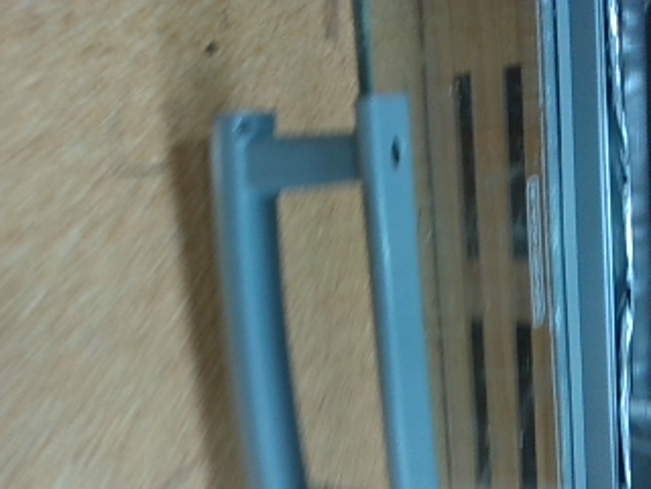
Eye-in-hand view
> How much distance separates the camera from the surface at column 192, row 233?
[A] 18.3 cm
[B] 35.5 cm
A
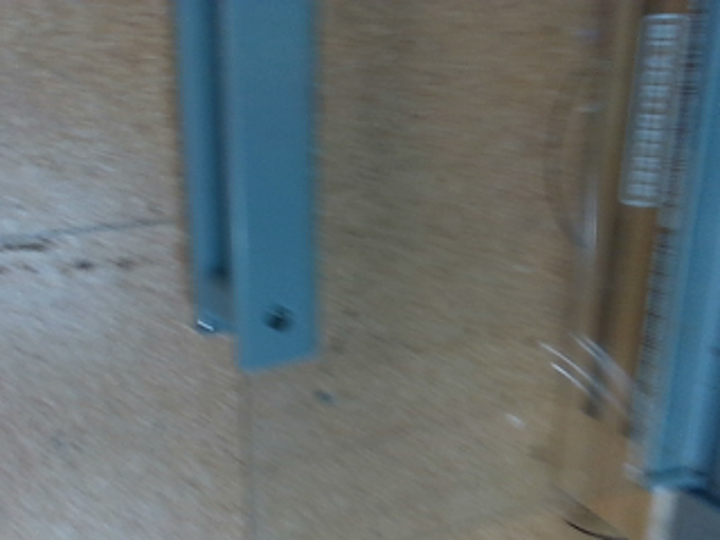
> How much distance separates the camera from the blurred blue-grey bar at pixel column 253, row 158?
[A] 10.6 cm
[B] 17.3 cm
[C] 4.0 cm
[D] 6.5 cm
B
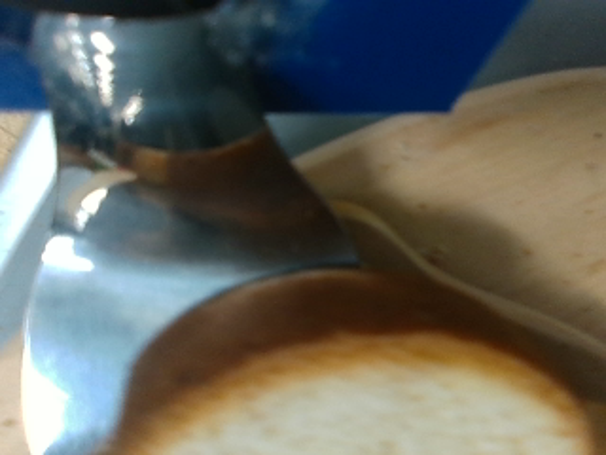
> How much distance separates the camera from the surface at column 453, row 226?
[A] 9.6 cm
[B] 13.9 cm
A
